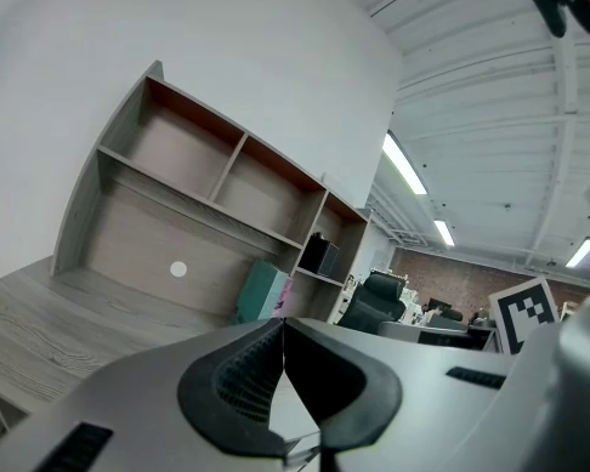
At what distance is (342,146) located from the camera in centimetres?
77.0

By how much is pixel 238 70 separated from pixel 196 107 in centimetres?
28.8

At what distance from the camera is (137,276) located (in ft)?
1.425

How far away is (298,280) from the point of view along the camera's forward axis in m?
0.739

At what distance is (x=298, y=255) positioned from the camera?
1.856 feet

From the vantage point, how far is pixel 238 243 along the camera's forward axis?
0.588m

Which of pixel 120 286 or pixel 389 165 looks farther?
pixel 389 165

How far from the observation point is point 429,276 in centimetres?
451.1

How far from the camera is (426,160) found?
2185 millimetres

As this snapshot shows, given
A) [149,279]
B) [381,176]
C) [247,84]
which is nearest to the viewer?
[149,279]

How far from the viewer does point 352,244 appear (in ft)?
2.407

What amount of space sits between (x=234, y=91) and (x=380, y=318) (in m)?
1.738

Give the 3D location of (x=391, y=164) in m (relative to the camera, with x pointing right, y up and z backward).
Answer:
(1.524, 1.110, -2.604)

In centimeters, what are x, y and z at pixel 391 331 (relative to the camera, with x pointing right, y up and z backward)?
(10.6, -10.5, -17.7)

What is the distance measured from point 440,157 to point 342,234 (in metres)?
2.334

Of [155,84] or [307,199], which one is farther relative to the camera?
[307,199]

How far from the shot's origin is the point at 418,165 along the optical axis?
236.9 centimetres

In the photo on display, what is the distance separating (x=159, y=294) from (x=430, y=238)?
5447mm

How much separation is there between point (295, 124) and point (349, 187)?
36.8 centimetres

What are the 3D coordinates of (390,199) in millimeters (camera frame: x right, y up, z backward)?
(1939, 728, -3485)

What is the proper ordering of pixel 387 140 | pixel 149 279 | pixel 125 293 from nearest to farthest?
pixel 125 293
pixel 149 279
pixel 387 140

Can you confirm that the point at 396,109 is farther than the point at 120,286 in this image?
Yes

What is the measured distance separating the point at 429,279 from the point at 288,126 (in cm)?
561.7
